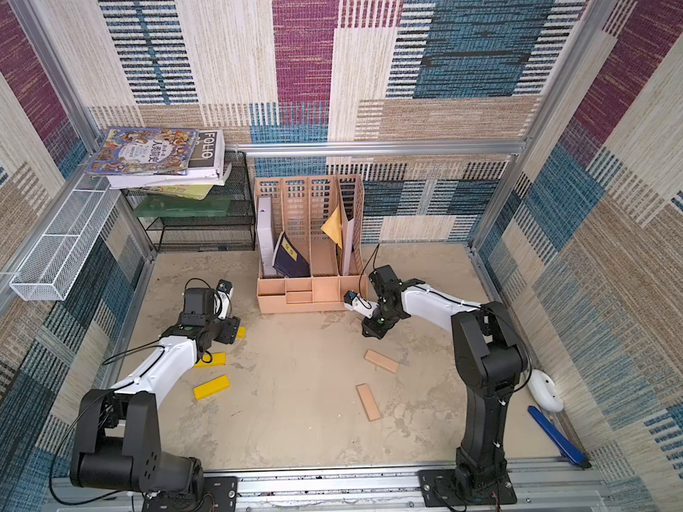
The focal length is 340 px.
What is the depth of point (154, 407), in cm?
45.9
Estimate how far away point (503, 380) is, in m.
0.566
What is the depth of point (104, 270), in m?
0.997
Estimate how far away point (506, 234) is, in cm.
109.7
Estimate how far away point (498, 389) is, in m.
0.569
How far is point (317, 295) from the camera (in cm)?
106.0
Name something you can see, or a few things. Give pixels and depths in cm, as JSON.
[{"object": "colourful illustrated book", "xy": [131, 155], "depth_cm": 81.9}, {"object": "black and white Folio book", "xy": [207, 167], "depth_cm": 80.6}, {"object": "white folder in organizer", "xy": [265, 222], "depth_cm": 100.2}, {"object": "green folder on shelf", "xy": [216, 205], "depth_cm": 106.0}, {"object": "blue stick tool", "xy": [546, 429], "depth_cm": 83.9}, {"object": "yellow paper sheet", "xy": [333, 226], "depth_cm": 92.3}]
